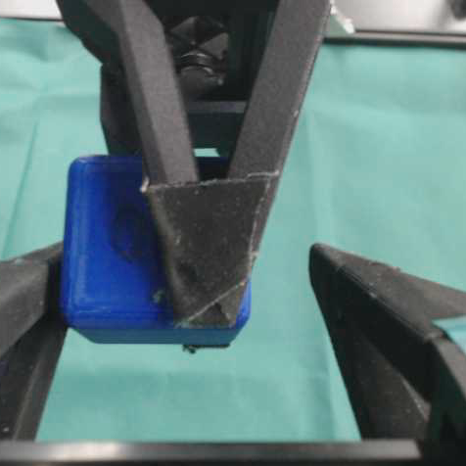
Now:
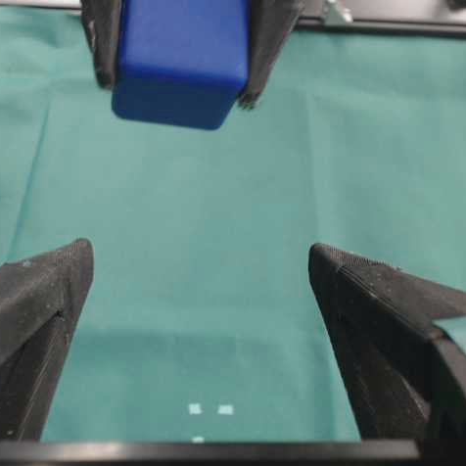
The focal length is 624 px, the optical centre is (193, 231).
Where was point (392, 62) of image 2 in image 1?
[394, 75]
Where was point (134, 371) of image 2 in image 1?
[126, 412]
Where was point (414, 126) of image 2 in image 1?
[418, 144]
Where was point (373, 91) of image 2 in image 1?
[375, 106]
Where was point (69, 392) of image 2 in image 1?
[56, 436]
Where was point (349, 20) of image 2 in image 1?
[351, 31]
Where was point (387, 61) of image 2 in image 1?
[389, 74]
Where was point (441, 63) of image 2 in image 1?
[445, 76]
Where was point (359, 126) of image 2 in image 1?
[361, 144]
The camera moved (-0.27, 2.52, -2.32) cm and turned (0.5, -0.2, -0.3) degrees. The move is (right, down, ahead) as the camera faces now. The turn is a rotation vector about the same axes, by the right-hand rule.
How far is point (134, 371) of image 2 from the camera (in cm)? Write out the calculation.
Same point in image 1: (126, 412)
Lens distortion: small
With the camera's turn undone = (126, 412) rotated by (-0.5, 0.2, 0.3) degrees = (127, 418)
Shift in y = 418 - 371 = 47 px
Pixels from centre = 418 - 231 = 187 px
Depth = (focal length · move down - pixels from centre · move ahead) / shift = (624 · 2.52 - 187 · (-2.32)) / 47 = (1572.48 - (-433.84)) / 47 = 2006.32 / 47 = 42.7 cm
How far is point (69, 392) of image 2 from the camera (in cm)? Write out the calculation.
Same point in image 1: (56, 436)
Lens distortion: small
With the camera's turn undone = (56, 436) rotated by (-0.5, 0.2, 0.3) degrees = (57, 441)
Shift in y = 441 - 392 = 49 px
Pixels from centre = 441 - 231 = 210 px
Depth = (focal length · move down - pixels from centre · move ahead) / shift = (624 · 2.52 - 210 · (-2.32)) / 49 = (1572.48 - (-487.2)) / 49 = 2059.68 / 49 = 42.0 cm
